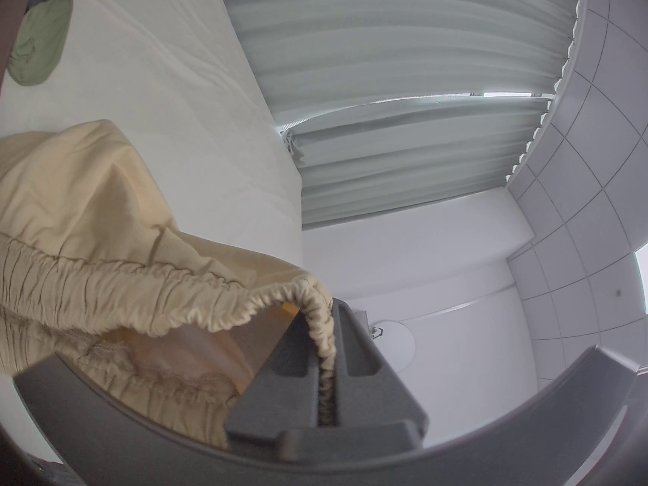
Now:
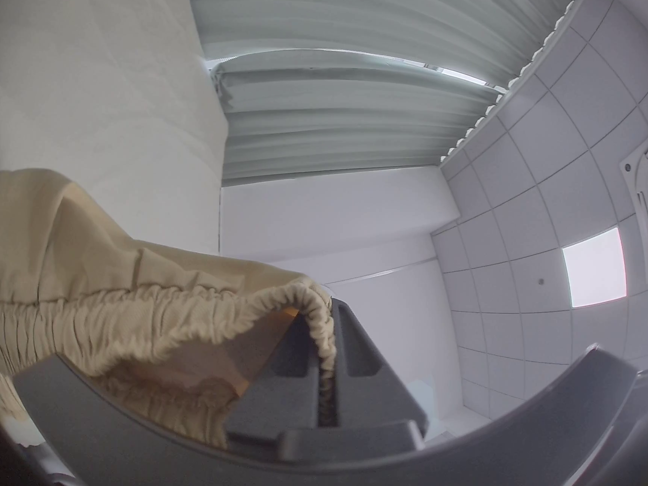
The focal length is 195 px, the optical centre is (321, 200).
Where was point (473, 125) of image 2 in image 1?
[531, 138]
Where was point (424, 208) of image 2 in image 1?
[496, 234]
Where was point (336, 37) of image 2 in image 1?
[388, 89]
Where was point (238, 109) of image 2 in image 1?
[309, 164]
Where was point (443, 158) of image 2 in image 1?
[508, 177]
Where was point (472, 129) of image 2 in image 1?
[531, 142]
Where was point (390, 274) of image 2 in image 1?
[466, 307]
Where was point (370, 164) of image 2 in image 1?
[436, 196]
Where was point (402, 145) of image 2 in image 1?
[465, 173]
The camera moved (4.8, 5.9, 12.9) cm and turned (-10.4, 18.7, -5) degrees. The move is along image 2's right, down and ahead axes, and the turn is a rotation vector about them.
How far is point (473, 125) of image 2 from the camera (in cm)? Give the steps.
Match in image 1: (531, 138)
Lens distortion: too large to triangulate
Depth by eye ≈ 179.3 cm
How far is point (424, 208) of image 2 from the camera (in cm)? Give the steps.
Match in image 1: (496, 234)
Lens distortion: too large to triangulate
Depth by eye ≈ 226.2 cm
